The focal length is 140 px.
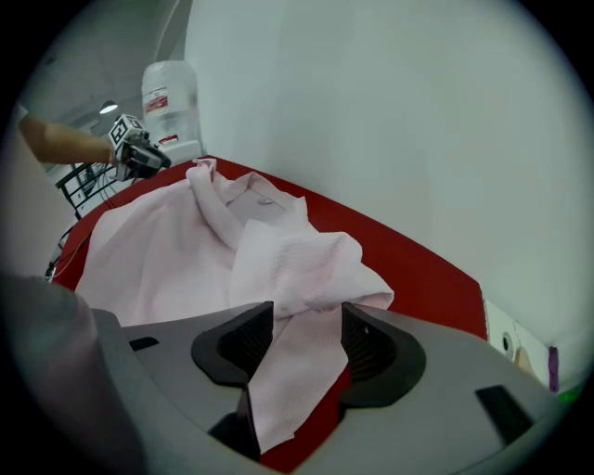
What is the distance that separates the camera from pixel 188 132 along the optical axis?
522 millimetres

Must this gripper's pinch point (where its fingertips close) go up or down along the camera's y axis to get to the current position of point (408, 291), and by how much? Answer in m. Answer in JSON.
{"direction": "down", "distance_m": 0.032}

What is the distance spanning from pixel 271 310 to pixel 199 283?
0.115 meters

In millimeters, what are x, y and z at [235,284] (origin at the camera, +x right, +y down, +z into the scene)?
(-76, 55, 145)

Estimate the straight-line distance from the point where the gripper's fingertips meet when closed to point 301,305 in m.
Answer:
0.039

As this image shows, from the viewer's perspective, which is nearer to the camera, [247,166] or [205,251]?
[205,251]

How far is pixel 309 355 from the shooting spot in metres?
0.110

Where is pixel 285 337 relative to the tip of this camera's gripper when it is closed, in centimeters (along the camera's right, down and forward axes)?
(-1.1, 5.0, 1.7)

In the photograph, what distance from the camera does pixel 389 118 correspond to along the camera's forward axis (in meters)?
0.185

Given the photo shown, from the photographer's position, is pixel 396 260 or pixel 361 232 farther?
pixel 361 232

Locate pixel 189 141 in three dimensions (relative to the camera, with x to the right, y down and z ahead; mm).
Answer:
(-607, -507, 545)

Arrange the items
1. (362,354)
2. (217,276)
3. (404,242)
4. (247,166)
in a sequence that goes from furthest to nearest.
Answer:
(247,166) → (404,242) → (217,276) → (362,354)

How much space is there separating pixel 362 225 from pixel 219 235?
271 mm

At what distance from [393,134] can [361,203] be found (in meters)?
0.159

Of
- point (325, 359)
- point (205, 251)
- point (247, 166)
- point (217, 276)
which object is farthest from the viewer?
point (247, 166)

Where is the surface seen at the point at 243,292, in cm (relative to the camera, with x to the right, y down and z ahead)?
(-6.5, 6.2, 14.1)

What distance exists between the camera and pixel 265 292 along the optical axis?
0.142 metres

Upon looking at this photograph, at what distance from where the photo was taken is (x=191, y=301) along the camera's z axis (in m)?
0.123

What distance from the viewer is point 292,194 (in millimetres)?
350

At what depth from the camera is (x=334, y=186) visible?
0.329 m

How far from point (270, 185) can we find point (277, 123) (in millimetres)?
182

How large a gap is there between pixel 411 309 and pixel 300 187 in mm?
366

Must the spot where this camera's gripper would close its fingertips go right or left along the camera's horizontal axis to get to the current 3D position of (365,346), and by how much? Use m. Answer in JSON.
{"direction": "right", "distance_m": 0.040}

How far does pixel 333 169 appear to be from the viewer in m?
0.307

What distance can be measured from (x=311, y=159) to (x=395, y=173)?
0.656 ft

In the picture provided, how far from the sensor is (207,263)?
165 mm

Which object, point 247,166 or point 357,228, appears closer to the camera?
point 357,228
